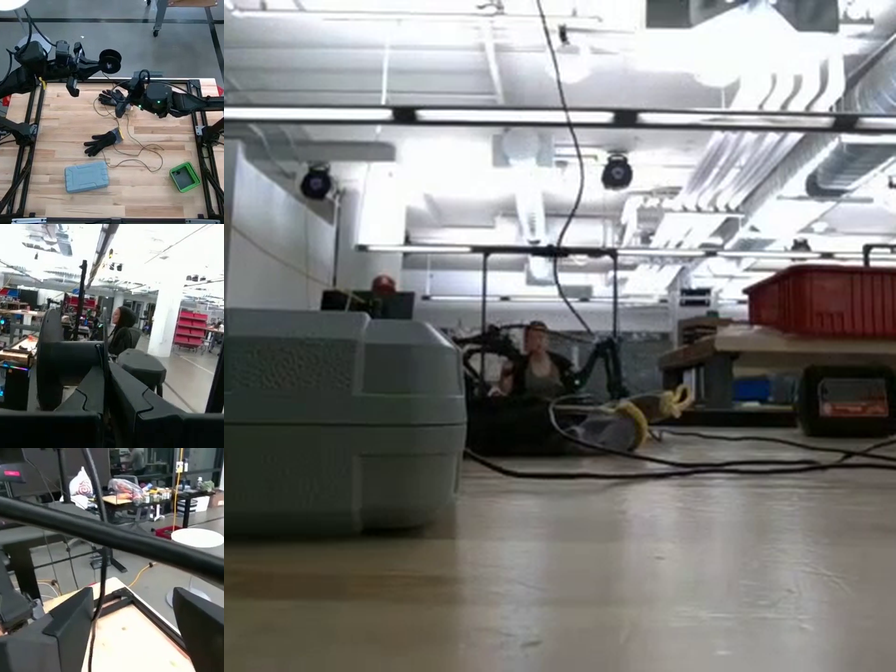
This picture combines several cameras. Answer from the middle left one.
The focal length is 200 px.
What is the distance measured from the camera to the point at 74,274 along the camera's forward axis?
5.458 m

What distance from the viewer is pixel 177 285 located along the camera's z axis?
17.387ft

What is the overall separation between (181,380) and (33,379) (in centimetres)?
321.3

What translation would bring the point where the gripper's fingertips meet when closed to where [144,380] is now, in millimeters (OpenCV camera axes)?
(42, 33, 138)

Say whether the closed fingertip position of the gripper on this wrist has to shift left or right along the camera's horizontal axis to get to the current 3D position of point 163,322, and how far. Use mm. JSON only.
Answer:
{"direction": "right", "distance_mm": 1308}

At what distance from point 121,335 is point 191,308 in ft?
13.316

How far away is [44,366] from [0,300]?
18.460 ft

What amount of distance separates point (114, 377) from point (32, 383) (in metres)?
2.262

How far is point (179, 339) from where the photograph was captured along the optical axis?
19.631ft

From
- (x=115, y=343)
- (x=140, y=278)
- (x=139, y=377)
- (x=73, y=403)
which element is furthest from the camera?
(x=140, y=278)

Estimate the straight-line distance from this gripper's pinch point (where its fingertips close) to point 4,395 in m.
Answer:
2.516

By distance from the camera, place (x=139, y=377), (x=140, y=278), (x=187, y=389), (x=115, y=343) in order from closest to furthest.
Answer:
(x=139, y=377)
(x=115, y=343)
(x=187, y=389)
(x=140, y=278)

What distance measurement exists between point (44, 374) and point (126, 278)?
578.3 cm

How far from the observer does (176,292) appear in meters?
5.321

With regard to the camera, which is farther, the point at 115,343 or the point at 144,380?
the point at 115,343

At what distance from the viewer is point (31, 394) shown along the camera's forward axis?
2140 mm

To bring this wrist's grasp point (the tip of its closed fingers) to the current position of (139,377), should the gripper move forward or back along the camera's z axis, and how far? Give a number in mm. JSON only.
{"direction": "forward", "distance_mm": 135}

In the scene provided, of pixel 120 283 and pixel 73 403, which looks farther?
pixel 120 283

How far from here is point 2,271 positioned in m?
5.089

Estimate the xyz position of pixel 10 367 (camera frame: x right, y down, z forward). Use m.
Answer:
(-1.147, 0.355, 2.142)

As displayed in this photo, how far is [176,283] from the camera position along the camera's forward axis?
5.288 meters

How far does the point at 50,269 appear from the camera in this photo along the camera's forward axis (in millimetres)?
5307

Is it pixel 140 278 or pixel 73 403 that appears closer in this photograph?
pixel 73 403

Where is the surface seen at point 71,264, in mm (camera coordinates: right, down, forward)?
(-1096, -1933, 5384)

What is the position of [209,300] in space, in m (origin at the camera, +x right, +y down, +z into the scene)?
(2.606, -0.951, 5.822)

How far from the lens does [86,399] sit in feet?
0.214
